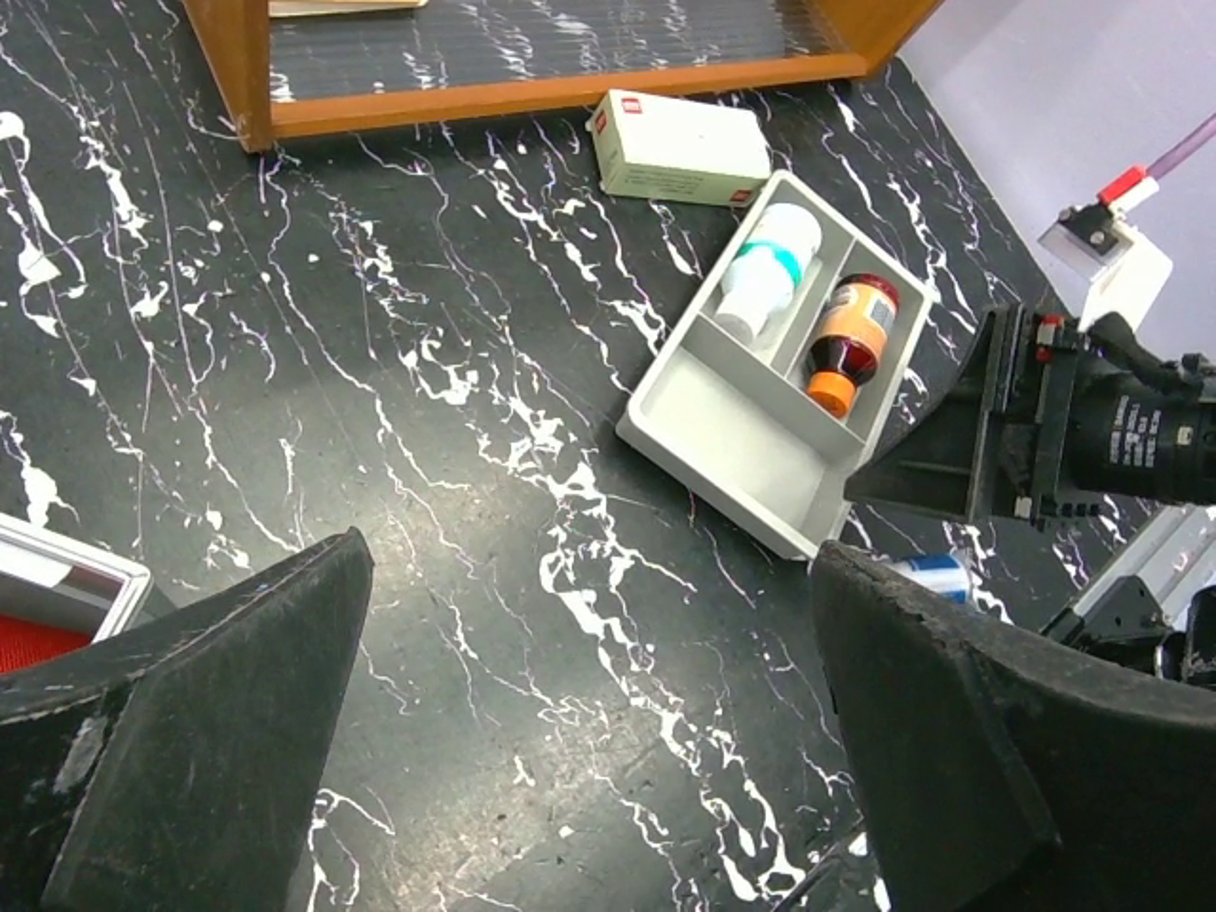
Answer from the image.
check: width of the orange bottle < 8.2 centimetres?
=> yes
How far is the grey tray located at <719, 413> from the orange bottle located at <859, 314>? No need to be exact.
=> Roughly 11 centimetres in a straight line.
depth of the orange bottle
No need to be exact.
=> About 47 centimetres.
